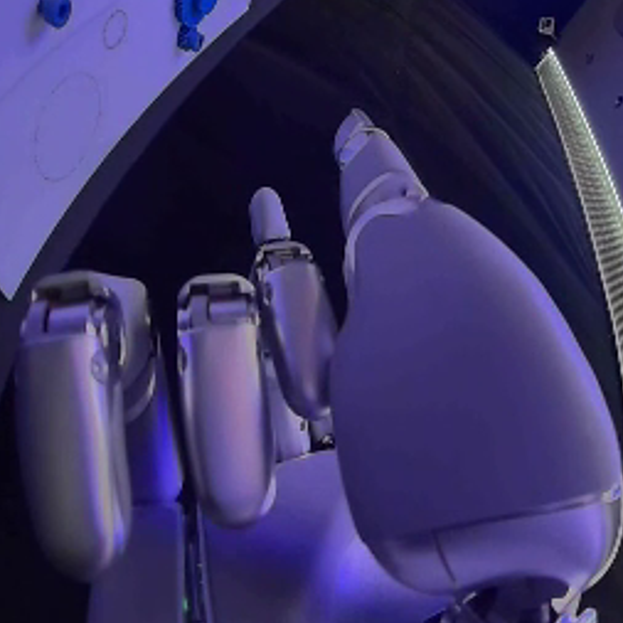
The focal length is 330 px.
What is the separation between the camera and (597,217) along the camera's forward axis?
53.58 inches

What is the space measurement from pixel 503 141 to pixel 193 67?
4.798 feet

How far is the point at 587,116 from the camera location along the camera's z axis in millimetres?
1593

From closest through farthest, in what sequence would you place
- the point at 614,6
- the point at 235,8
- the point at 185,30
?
the point at 185,30, the point at 235,8, the point at 614,6

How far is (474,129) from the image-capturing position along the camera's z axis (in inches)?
46.39

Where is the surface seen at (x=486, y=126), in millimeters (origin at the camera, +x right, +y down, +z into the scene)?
(774, -656, 1246)

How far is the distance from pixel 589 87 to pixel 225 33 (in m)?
2.643

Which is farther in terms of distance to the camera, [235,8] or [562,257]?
[562,257]

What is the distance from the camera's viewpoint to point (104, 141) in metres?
0.228

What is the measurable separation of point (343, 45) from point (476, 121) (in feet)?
2.213

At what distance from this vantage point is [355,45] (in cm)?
99.6

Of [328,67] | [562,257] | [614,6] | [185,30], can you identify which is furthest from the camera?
[614,6]

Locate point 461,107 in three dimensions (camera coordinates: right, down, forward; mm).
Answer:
(634, -698, 1206)

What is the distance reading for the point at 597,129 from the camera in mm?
1490

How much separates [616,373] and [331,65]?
153.9 cm

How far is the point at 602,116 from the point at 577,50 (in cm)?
81.8

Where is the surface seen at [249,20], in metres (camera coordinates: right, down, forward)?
(-0.102, -0.334, 0.408)

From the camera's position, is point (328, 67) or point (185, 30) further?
point (328, 67)

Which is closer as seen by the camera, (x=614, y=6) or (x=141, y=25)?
(x=141, y=25)

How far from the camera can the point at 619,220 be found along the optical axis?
1215 mm

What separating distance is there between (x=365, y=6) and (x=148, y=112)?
4.337 feet

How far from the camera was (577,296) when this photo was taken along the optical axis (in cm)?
109.9

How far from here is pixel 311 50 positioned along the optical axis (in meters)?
0.858
